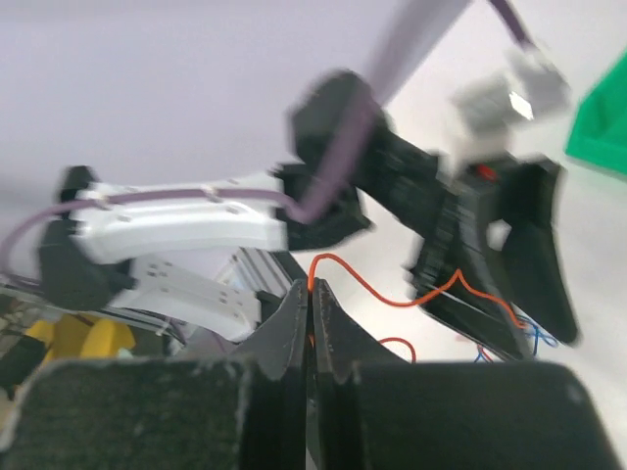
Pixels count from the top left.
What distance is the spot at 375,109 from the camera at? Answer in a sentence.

From where the picture was taken, the spot at 375,109 is about 0.261 metres away.

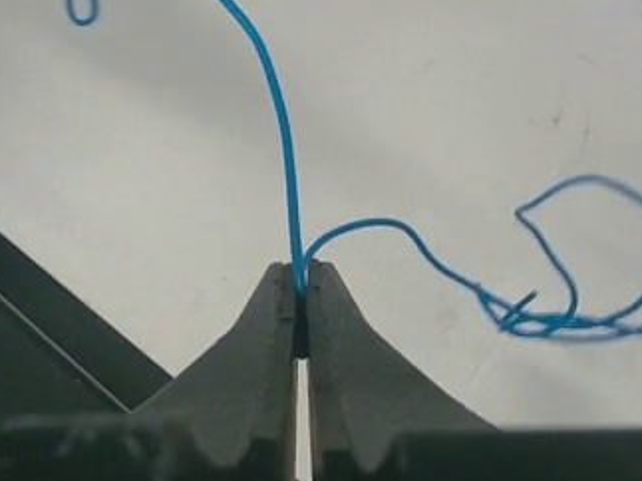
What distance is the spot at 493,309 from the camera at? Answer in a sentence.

From where the picture was taken, the spot at 493,309 is about 0.399 metres away.

